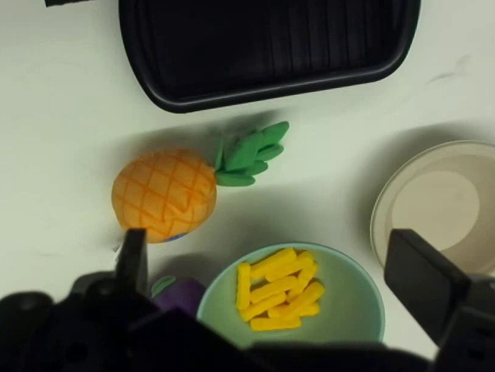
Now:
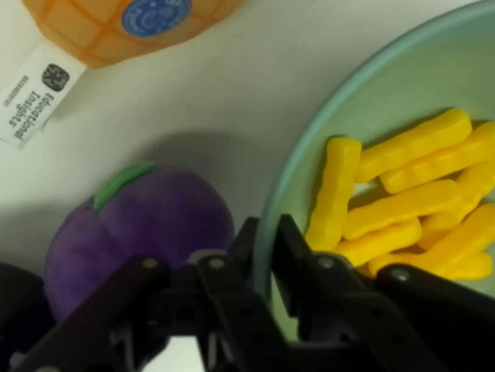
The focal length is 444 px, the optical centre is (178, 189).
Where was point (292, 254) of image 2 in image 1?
on the gripper
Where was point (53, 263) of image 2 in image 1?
hidden
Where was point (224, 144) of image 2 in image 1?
[208, 257]
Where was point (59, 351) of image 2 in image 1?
on the gripper
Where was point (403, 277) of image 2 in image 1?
on the gripper
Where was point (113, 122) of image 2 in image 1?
[156, 251]
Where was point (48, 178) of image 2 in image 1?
hidden
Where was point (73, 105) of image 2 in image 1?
hidden
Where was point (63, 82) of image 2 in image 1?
hidden
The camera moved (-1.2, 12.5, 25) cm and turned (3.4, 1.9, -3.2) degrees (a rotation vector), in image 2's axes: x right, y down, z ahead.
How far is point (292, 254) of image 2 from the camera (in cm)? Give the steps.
In image 1: it moves with the camera, so can't triangulate
Depth: about 13.9 cm
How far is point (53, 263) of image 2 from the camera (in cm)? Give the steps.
In image 1: hidden, so can't triangulate
Depth: about 18.6 cm
